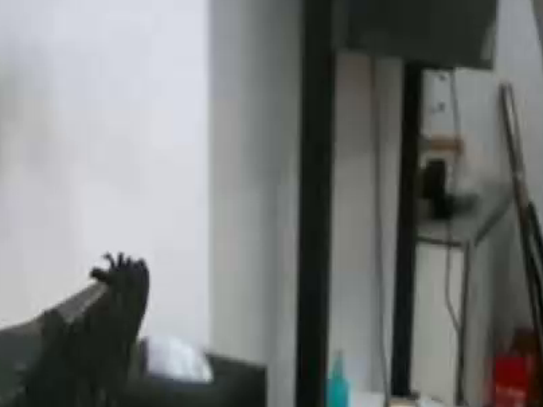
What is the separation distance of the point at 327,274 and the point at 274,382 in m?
0.179

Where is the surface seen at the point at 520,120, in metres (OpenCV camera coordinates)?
(1.081, -0.275, 2.732)

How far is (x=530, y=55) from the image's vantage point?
2.695m

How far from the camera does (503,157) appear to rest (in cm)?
275.3

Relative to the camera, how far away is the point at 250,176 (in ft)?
3.103

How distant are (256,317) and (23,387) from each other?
903mm

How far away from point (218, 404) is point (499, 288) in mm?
2017

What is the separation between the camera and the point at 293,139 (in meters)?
1.038

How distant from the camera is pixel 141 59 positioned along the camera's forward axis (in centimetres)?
89.9

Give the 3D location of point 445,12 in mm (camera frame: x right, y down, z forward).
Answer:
(312, -255, 1152)

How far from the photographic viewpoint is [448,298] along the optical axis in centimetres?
182.5

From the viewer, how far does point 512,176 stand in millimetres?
2688

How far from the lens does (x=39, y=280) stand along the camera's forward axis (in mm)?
1018

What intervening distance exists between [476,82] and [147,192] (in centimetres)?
217.2

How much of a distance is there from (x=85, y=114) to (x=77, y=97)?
0.86 inches

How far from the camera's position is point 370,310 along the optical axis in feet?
4.848

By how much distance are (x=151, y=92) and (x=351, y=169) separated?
54.8 cm

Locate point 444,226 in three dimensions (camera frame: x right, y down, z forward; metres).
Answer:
(0.521, 0.049, 1.912)
